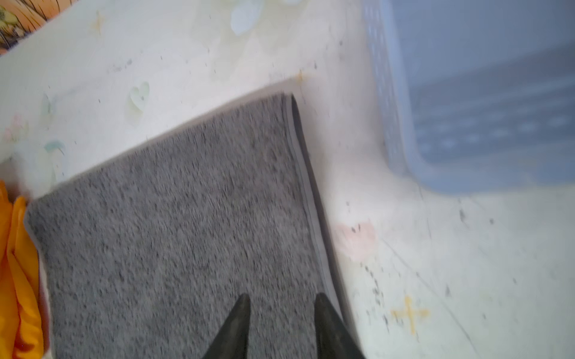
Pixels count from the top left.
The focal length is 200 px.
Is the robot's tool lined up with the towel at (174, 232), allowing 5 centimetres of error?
no
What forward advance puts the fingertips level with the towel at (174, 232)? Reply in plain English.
For the fingertips to be even with the towel at (174, 232), the arm must advance 117 millimetres.
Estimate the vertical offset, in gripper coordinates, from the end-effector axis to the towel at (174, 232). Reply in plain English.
The up/down move of the end effector in its own frame that lines it up with the towel at (174, 232) is 51 millimetres down.
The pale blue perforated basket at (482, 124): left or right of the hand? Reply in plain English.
Aligning the TCP with the pale blue perforated basket at (482, 124) requires a shift to the right.
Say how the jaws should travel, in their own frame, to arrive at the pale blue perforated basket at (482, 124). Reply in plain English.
The hand-frame displacement from the fingertips to the pale blue perforated basket at (482, 124) is 145 millimetres right, 62 millimetres up and 85 millimetres forward.
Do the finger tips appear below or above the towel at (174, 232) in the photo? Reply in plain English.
The finger tips appear below the towel at (174, 232) in the photo.
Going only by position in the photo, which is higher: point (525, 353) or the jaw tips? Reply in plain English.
The jaw tips are higher in the photo.
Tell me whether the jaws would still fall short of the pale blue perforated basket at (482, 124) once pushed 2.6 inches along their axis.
yes
